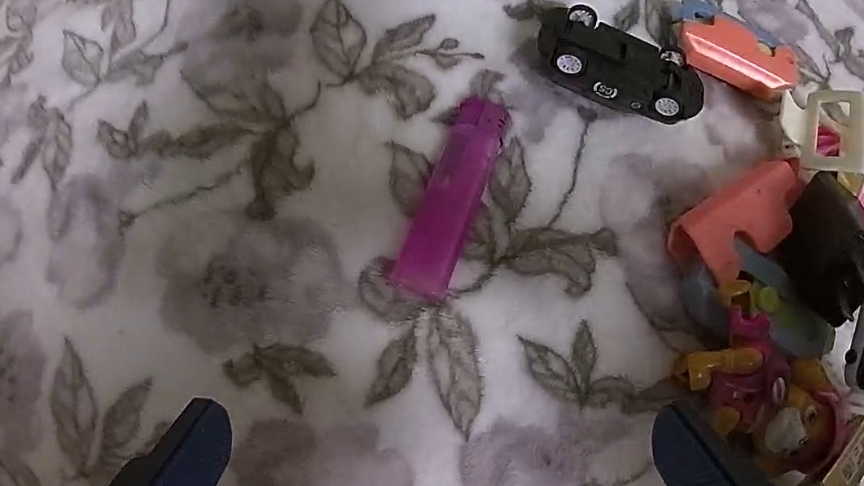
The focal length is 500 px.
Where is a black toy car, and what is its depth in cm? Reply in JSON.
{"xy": [592, 59], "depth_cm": 18.2}
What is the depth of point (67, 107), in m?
0.195
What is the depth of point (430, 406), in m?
0.165
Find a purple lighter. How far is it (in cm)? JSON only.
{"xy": [433, 243], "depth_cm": 17.3}
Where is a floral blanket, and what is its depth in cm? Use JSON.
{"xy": [125, 173], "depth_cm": 18.5}
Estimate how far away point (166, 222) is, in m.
0.180
